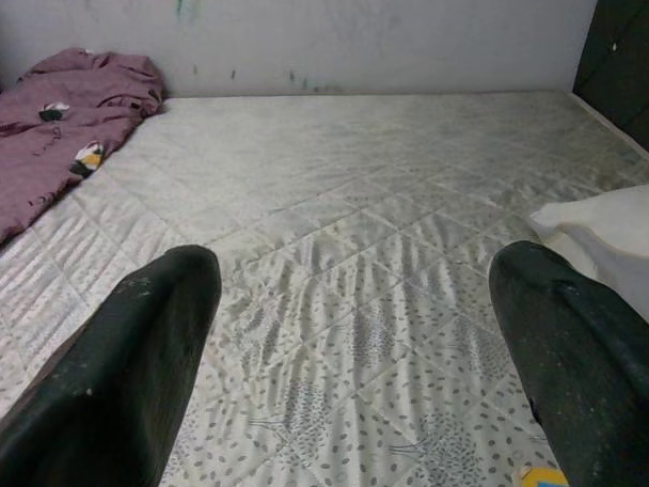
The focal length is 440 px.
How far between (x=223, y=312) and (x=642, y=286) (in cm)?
51.5

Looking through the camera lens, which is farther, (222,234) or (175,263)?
(222,234)

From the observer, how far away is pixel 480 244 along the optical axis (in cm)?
70.8

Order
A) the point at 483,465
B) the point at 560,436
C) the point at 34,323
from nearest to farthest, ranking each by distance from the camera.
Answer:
the point at 560,436 → the point at 483,465 → the point at 34,323

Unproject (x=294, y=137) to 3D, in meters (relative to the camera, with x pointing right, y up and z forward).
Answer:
(-0.076, 0.266, 1.087)

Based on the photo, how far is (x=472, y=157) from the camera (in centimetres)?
95.6

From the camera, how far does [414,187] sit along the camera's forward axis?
33.87 inches

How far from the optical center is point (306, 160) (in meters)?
0.978

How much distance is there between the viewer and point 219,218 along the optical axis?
804mm

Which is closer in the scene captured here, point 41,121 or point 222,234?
point 222,234

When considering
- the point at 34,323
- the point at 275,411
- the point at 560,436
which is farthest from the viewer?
the point at 34,323

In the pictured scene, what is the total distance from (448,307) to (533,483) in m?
0.237

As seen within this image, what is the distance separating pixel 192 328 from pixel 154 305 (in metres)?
0.018

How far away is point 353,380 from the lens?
51.0 centimetres

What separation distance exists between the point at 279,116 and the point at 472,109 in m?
0.533

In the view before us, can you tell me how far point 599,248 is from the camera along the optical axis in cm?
54.6

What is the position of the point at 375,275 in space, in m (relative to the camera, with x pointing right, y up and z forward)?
(0.077, -0.048, 0.659)

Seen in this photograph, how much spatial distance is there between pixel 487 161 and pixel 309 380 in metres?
0.656

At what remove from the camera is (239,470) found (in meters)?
0.432

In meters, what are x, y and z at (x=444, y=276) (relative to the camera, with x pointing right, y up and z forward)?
(0.180, -0.049, 0.650)

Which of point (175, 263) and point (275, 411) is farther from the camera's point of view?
point (275, 411)

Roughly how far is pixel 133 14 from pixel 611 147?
131.9 cm

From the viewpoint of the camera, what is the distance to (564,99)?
120.4 centimetres
